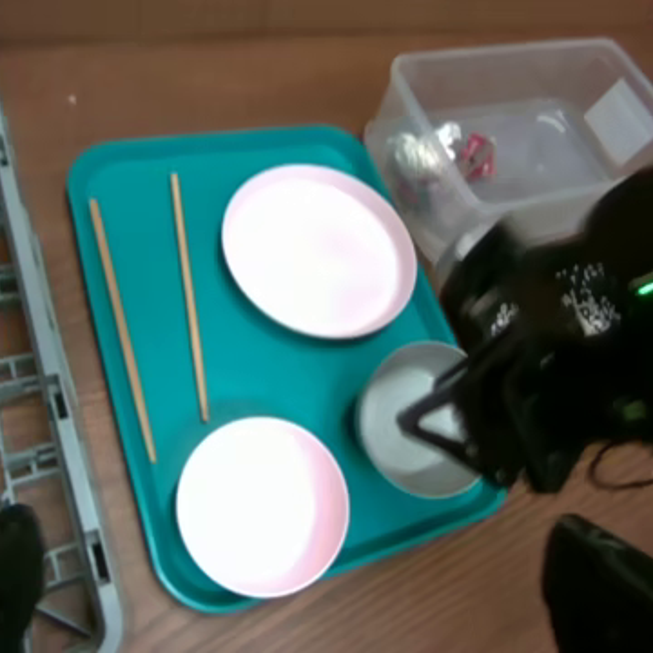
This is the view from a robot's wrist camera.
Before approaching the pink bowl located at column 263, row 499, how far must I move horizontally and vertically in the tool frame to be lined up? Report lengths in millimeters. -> left 22 mm, down 243 mm
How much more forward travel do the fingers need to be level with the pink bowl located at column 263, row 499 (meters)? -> 0.273 m
